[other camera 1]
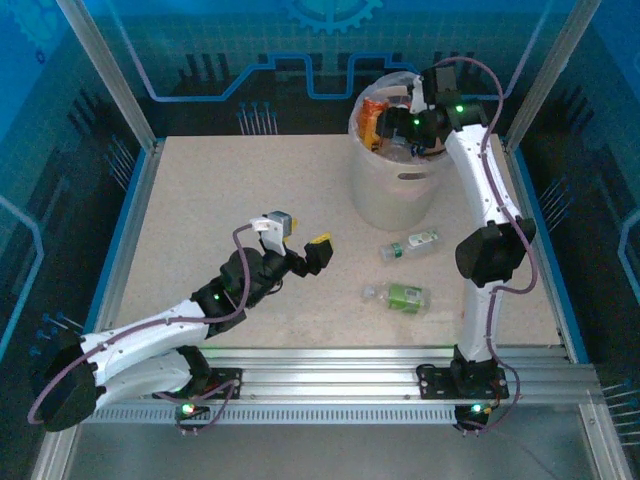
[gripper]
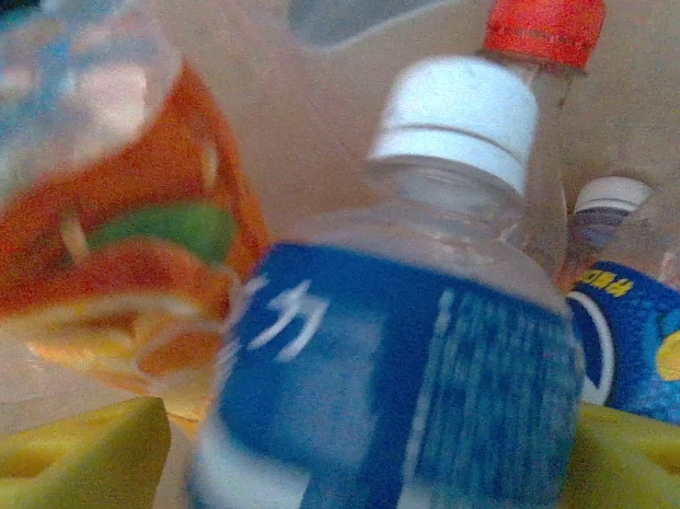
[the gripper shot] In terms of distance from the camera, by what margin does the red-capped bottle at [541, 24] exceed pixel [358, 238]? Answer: 44 millimetres
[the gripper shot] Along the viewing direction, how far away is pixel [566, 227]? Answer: 213 millimetres
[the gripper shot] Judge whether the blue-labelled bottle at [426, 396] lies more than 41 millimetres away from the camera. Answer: yes
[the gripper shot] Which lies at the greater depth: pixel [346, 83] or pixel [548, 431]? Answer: pixel [346, 83]
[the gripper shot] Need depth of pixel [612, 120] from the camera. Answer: 163 millimetres
